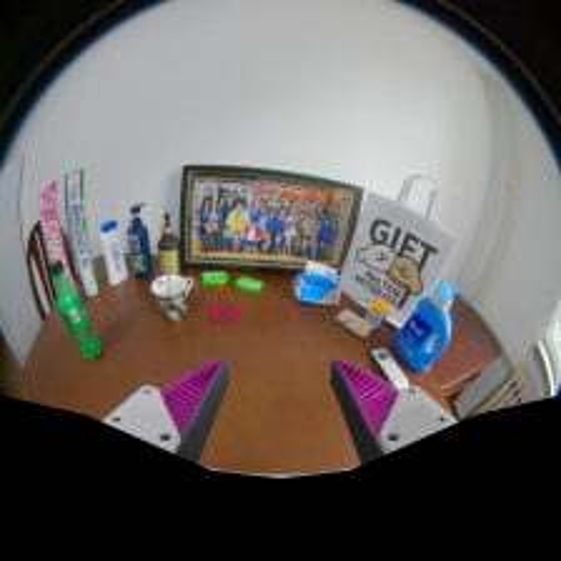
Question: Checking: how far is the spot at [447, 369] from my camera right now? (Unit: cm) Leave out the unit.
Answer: 58.6

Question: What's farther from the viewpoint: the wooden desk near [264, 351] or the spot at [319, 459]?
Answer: wooden desk near [264, 351]

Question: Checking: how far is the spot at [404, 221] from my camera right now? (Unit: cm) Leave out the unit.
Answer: 53.3

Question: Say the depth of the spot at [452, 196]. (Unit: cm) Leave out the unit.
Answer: 81.5

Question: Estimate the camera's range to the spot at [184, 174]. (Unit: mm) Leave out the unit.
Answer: 580

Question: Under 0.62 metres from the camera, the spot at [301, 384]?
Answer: Yes.

